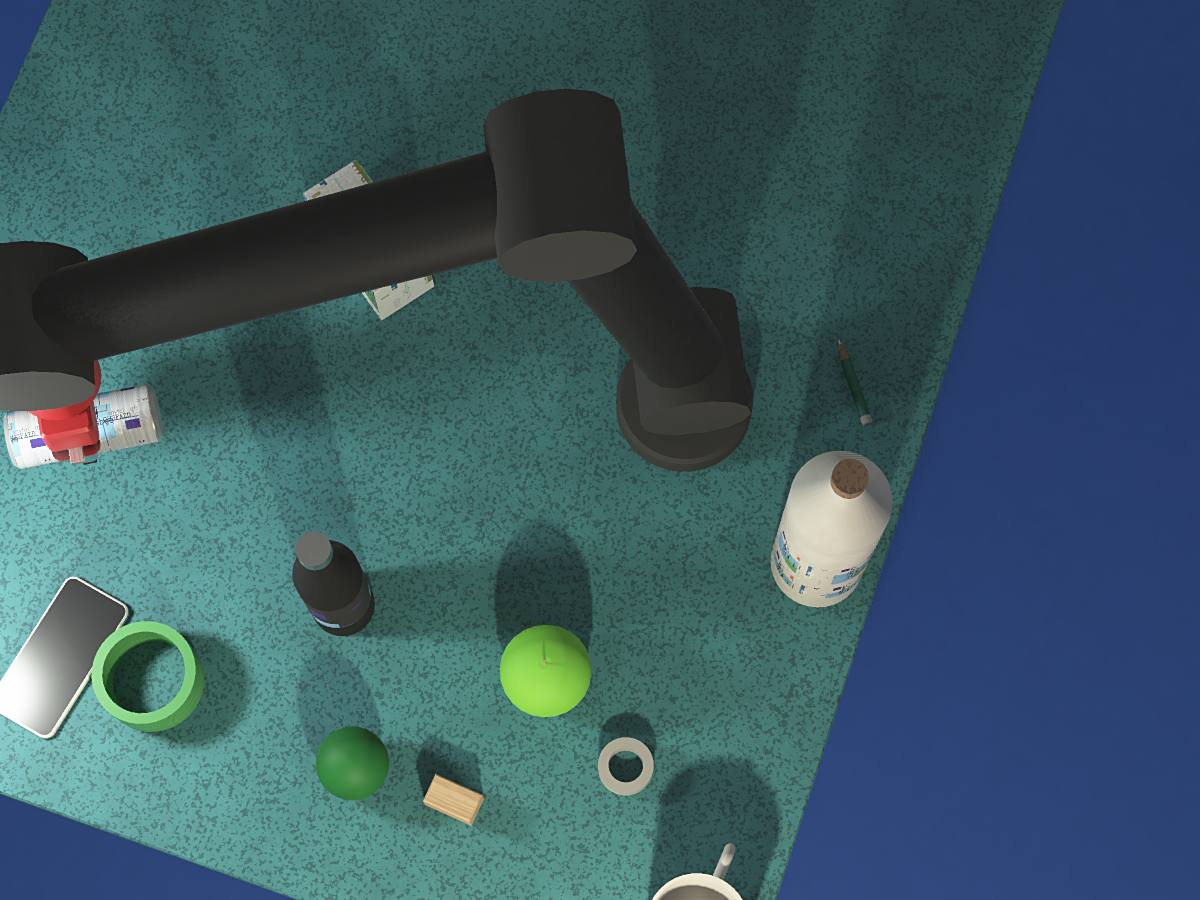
From this vantage point, how far off is the block @ [453, 799]? Give it in meters. Number only.

2.09

Tell me the distance from the viewpoint to pixel [753, 616]. Give it in meters. Number only.

2.17

is the bottle @ [830, 527] further away than 1.5 m from cam
(yes/no)

Yes.

Between pixel [495, 806] and pixel [887, 583], which is at greater depth?

pixel [887, 583]

